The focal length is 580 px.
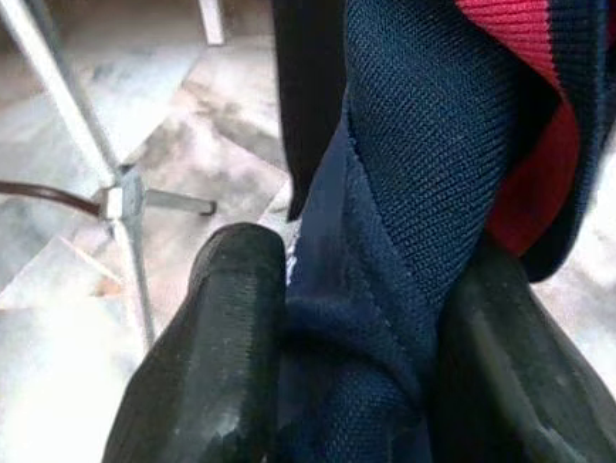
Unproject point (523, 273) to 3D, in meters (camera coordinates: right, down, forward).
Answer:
(0.027, 0.005, 0.072)

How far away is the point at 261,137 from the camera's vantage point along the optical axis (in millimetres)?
1072

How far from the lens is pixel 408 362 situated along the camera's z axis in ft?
0.233

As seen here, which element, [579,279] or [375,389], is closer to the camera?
[375,389]

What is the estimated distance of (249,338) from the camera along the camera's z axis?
0.206 ft

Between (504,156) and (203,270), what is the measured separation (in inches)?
1.61

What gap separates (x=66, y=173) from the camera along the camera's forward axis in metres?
1.046

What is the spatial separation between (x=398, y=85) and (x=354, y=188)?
0.046 feet

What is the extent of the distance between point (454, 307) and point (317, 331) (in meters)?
0.020

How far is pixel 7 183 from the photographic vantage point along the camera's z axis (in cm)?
88.7

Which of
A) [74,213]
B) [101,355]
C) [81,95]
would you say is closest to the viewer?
[81,95]

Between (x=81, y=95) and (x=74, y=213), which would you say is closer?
(x=81, y=95)

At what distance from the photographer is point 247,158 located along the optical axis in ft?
3.415

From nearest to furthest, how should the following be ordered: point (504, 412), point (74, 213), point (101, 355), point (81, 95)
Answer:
point (504, 412) → point (81, 95) → point (101, 355) → point (74, 213)

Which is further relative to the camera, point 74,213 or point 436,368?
point 74,213

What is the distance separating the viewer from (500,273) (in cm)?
7.0

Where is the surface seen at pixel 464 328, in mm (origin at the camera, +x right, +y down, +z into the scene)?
(18, 11, 65)

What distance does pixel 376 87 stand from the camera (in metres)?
0.072

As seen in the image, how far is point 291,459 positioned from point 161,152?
3.422ft

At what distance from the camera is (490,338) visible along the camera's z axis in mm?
62

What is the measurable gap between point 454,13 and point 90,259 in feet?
3.075

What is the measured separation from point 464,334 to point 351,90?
35 mm

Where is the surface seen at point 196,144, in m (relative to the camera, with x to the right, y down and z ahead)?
(-0.209, -0.164, 1.070)
